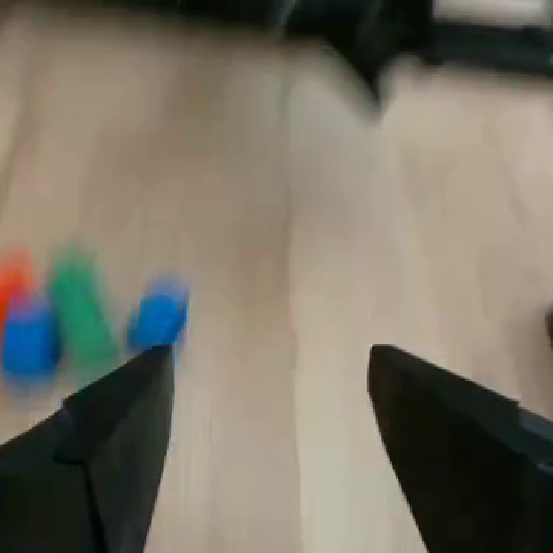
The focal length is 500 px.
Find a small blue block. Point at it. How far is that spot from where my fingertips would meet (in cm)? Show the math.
Where the fingertips would meet: at (275, 363), depth: about 10.9 cm
Small blue block: at (158, 320), depth: about 26.8 cm
Ahead = object depth - fingertip depth = 26.8 - 10.9 = 15.9 cm
Right of the fingertips: about -4.7 cm
Down from the fingertips: about 0.4 cm
Distance = sqrt(ahead^2 + right^2 + down^2) = sqrt(15.9^2 + (-4.7)^2 + 0.4^2) = 16.6 cm
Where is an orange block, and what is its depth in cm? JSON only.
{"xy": [2, 281], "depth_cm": 26.9}
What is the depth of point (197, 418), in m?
0.253
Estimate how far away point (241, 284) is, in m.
0.296
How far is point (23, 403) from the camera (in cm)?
24.5
